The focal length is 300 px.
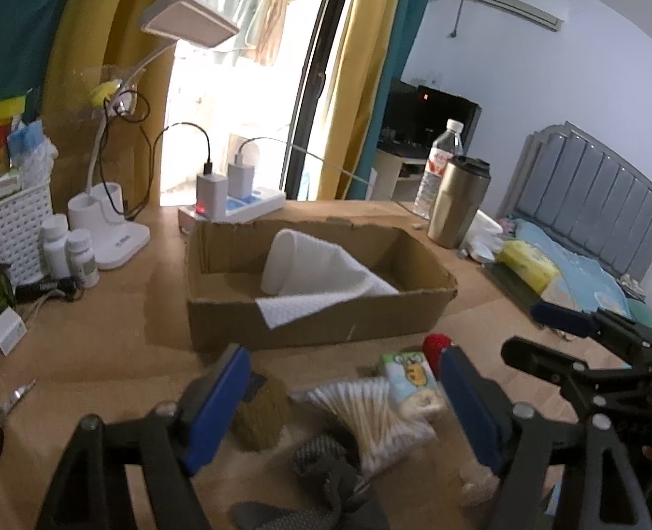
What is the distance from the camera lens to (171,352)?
23.1cm

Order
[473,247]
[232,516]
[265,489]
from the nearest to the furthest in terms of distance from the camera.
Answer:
[232,516] → [265,489] → [473,247]

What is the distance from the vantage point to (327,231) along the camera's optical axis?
347 mm

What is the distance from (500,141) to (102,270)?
2.341 meters

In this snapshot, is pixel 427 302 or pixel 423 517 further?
pixel 427 302

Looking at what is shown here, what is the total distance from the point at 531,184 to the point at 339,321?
7.327ft

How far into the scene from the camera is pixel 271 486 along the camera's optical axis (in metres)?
0.157

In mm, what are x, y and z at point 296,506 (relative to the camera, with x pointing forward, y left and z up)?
(147, 22, -159)

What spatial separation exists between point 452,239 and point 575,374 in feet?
1.436

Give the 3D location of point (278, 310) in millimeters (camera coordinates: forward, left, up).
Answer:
(204, 33, -32)

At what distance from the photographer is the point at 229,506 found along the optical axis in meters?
0.137

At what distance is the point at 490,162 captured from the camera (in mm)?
1881

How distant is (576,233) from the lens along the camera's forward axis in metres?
1.684

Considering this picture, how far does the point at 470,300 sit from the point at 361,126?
0.927 meters

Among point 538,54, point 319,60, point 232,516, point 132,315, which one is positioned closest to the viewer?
point 232,516

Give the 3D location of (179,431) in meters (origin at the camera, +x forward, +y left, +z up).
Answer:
(0.065, 0.041, -0.045)

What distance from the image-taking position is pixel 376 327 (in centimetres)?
28.2

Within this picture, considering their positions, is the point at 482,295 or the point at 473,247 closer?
the point at 482,295

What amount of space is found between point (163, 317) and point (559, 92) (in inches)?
99.44

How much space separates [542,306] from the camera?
185 mm

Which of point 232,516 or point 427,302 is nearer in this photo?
point 232,516

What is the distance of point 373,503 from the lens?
0.141 meters

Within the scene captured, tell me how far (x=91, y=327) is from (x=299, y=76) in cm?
129.1
